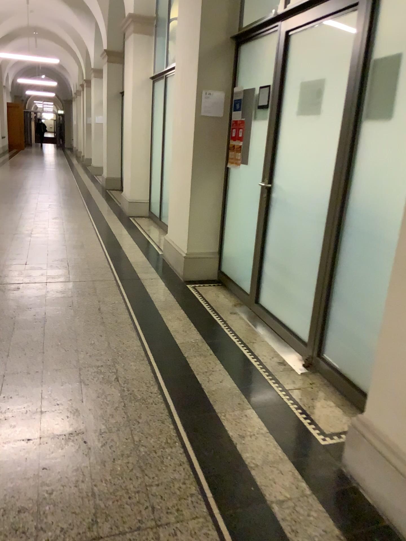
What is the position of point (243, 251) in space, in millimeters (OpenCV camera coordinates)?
(380, -121, 4156)

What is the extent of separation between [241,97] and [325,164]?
4.92ft

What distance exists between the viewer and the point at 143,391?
2.40 meters

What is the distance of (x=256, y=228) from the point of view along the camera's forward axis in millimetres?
3520

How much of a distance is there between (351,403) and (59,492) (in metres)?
1.52

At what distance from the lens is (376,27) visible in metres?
2.24

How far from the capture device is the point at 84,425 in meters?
2.10

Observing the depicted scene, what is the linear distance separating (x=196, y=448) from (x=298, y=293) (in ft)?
4.56

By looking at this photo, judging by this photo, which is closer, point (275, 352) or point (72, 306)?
point (275, 352)

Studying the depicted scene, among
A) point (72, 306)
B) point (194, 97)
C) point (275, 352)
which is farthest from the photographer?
point (194, 97)

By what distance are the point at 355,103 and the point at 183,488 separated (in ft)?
6.81

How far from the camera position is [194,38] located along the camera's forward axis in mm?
4113

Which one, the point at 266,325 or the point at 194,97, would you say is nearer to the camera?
the point at 266,325

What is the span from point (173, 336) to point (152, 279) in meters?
1.24

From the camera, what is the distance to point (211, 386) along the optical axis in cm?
250

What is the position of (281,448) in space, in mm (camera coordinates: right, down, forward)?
(357, 829, 2025)

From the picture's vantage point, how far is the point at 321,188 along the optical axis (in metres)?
2.73

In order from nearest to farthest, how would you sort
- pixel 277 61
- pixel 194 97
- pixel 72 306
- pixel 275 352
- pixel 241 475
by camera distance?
pixel 241 475 < pixel 275 352 < pixel 277 61 < pixel 72 306 < pixel 194 97

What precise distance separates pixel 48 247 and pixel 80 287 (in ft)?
4.40

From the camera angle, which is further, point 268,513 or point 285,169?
point 285,169

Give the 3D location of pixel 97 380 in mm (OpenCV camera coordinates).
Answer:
(-578, 639, 2473)

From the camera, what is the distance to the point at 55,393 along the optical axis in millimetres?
2328

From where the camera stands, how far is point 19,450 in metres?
1.91
